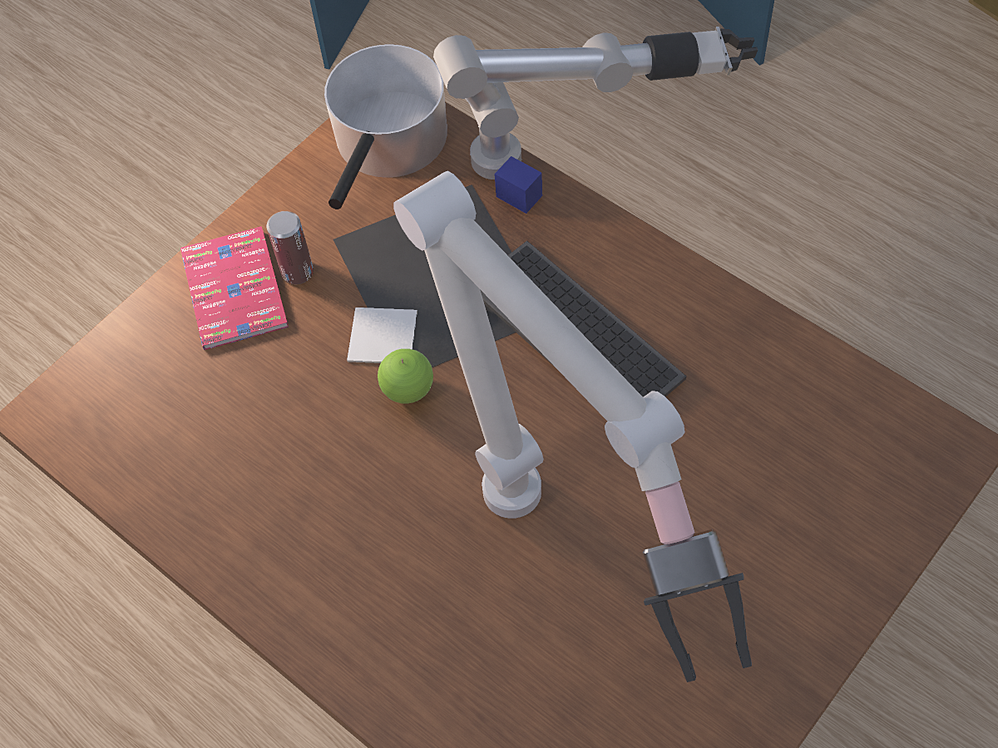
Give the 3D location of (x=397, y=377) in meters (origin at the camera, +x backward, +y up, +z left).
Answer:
(-2.025, -0.006, 0.152)

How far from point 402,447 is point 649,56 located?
77.2cm

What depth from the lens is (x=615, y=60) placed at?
2.209 m

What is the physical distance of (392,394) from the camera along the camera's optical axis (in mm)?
2037

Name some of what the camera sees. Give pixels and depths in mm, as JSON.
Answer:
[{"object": "block", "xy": [518, 184], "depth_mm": 2218}, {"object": "tile", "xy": [380, 333], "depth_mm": 2147}]

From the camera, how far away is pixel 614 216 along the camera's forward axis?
2.251 metres

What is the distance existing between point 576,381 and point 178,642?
1525 mm

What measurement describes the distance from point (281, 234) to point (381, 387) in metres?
0.288

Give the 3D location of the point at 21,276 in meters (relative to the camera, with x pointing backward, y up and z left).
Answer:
(-3.310, 0.238, 1.166)

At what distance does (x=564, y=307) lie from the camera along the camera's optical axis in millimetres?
2142

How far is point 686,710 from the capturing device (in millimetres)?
1822

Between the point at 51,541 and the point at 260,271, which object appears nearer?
the point at 260,271

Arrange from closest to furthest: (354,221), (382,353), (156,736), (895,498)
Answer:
(895,498) < (382,353) < (354,221) < (156,736)

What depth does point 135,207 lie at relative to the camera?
11.167 ft

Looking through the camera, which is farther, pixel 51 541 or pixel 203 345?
pixel 51 541

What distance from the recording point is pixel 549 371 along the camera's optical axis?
6.900 ft

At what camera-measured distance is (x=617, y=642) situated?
1.874m

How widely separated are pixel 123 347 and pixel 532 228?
2.260ft
